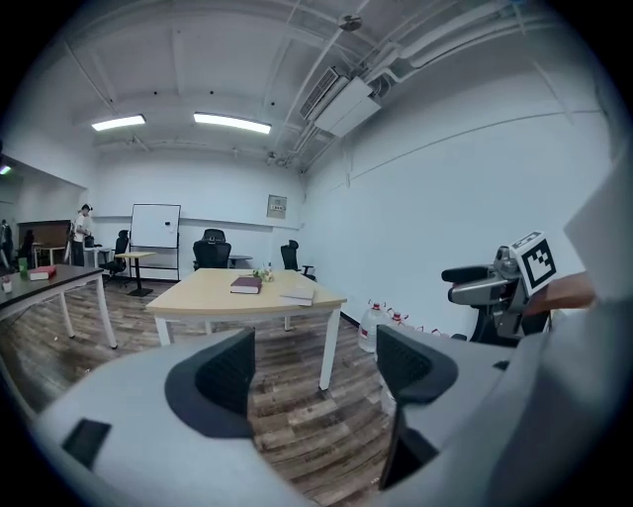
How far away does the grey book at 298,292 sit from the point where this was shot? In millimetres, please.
roughly 775 mm
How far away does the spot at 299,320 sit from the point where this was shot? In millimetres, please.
roughly 1986 mm
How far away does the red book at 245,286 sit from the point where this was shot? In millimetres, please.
roughly 768 mm
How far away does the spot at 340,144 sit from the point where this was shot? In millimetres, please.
roughly 2354 mm
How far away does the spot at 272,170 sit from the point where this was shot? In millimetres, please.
roughly 3320 mm
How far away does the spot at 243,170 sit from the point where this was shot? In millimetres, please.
roughly 3011 mm
